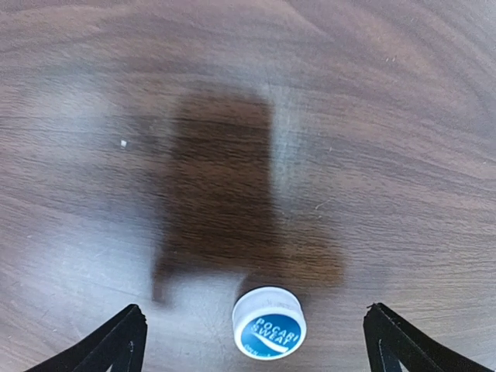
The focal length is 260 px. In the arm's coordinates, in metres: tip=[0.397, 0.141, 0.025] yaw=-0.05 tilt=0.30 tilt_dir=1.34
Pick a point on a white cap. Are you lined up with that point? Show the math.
White cap: pixel (269, 325)
Where the gripper would land: (256, 325)
Offset right in the picture ≈ 0.005 m
Offset up in the picture ≈ 0.000 m
Picture right, in the arm's axes = (cos(yaw), sin(yaw)) = (cos(-0.05), sin(-0.05)) = (0.999, -0.050)
Picture up, in the arm's axes = (-sin(yaw), cos(yaw)) = (0.050, 0.999)
Move = offset right × picture right + offset up × picture up = 0.005 × (0.999, -0.050) + 0.000 × (0.050, 0.999) = (0.005, 0.000) m
Goal = tip + move = (0.397, 0.141) + (0.005, 0.000) = (0.402, 0.141) m
Length of the move = √(0.005² + 0.000²) = 0.005 m
Lined up (within 0.02 m)? 0.005 < 0.02, so yes
